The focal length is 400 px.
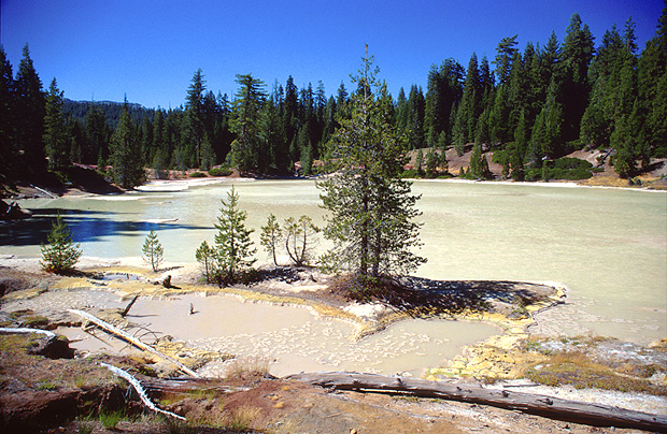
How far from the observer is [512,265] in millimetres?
14703

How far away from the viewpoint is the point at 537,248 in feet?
58.1

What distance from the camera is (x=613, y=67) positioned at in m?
71.6

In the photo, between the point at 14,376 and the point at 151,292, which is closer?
the point at 14,376

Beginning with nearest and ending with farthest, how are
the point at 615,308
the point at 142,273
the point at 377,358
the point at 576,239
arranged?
the point at 377,358
the point at 615,308
the point at 142,273
the point at 576,239

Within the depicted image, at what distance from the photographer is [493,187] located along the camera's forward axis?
197 feet

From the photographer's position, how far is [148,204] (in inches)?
1369

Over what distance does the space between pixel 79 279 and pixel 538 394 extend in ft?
39.7

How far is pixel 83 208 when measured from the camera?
31.8 meters

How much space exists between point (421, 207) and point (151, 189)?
38005mm

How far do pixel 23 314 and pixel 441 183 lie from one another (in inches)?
2733

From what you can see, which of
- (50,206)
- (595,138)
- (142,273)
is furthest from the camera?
(595,138)

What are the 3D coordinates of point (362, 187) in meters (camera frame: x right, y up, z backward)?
(0.74, 0.77, -10.36)

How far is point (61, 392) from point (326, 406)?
262 centimetres

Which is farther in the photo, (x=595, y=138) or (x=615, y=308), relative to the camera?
(x=595, y=138)

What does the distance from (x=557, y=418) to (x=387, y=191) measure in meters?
6.56

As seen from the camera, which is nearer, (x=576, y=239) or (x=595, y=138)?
(x=576, y=239)

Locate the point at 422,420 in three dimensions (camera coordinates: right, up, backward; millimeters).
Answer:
(943, -2165, -4223)

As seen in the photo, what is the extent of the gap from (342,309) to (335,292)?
3.80 feet

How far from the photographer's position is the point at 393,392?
513 centimetres

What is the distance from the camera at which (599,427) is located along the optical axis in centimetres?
440

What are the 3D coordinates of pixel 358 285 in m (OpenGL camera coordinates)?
(0.66, -1.78, -10.38)

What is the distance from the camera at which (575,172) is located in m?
63.0
